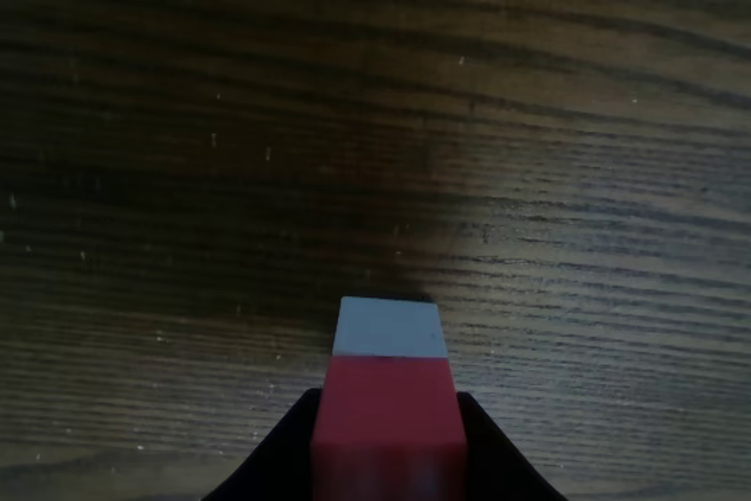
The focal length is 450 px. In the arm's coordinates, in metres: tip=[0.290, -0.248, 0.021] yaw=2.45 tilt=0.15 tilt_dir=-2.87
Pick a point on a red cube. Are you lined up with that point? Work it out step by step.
Red cube: at (388, 397)
Where the gripper would land: (383, 418)
Offset right in the picture: about 0.000 m
Offset up in the picture: about 0.011 m
Picture right, in the arm's axes = (cos(yaw), sin(yaw)) = (cos(2.45), sin(2.45)) = (-0.770, 0.638)
Picture up, in the arm's axes = (-sin(yaw), cos(yaw)) = (-0.638, -0.770)
Move = offset right * picture right + offset up * picture up = 0.000 * (-0.770, 0.638) + 0.011 * (-0.638, -0.770) = (-0.007, -0.008) m
Goal = tip + move = (0.290, -0.248) + (-0.007, -0.008) = (0.283, -0.256) m
Length of the move = sqrt((-0.007)^2 + (-0.008)^2) = 0.011 m
Lined up (within 0.02 m)? 0.011 < 0.02, so yes
